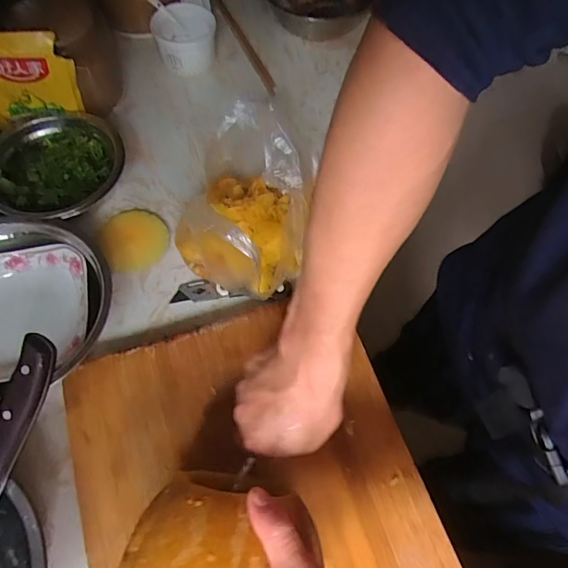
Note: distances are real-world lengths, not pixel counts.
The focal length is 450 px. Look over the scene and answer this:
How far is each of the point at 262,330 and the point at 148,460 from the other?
0.173 meters

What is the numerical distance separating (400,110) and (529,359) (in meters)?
0.203

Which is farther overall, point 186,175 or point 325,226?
point 186,175

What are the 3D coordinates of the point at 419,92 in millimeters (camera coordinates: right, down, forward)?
(69, -98, 224)

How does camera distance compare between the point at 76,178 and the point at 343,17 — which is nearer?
the point at 76,178

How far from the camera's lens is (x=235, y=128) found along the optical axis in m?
0.514

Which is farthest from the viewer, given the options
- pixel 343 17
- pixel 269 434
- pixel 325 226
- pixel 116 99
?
pixel 343 17

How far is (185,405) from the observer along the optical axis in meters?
0.468

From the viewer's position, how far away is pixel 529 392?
12.53 inches

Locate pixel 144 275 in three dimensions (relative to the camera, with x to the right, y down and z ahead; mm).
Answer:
(-172, -11, 554)

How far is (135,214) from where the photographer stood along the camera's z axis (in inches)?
23.21

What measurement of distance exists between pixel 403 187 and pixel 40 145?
0.520 metres

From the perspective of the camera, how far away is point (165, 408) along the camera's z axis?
18.28 inches

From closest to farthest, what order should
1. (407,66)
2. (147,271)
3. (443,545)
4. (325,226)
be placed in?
(407,66) → (325,226) → (443,545) → (147,271)

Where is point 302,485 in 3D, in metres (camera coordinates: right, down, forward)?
(0.018, 0.193, 0.441)

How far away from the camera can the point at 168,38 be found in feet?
2.192

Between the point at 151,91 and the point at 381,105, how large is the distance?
52.4 centimetres

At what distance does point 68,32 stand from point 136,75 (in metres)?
0.101

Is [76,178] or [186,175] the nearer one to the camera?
[76,178]

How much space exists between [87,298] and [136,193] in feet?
0.586

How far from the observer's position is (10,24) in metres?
0.535

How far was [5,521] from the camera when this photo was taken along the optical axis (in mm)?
443

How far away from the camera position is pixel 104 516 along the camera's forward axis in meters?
0.421
